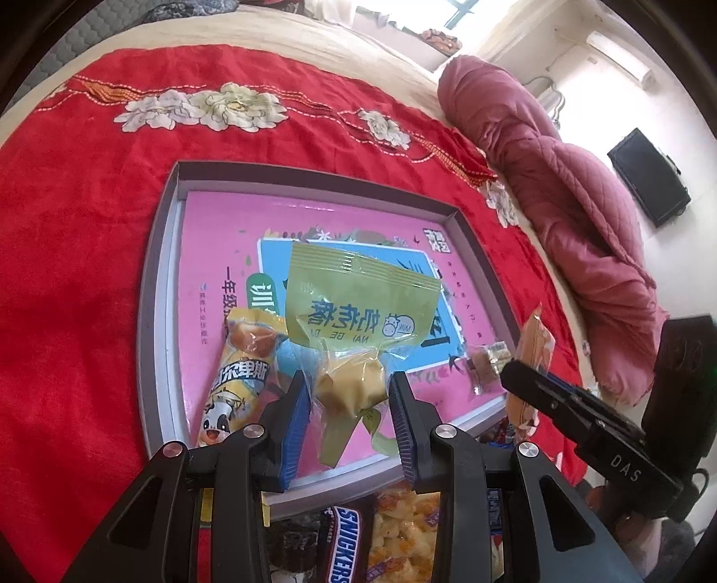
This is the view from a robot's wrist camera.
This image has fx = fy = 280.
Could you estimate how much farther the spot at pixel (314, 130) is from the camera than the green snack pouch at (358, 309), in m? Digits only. 0.157
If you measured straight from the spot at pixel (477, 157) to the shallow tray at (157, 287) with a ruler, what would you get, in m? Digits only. 0.539
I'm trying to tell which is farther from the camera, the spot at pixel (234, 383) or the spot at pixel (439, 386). spot at pixel (439, 386)
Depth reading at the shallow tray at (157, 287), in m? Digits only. 0.129
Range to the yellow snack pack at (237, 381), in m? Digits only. 0.112
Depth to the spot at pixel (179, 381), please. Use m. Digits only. 0.124
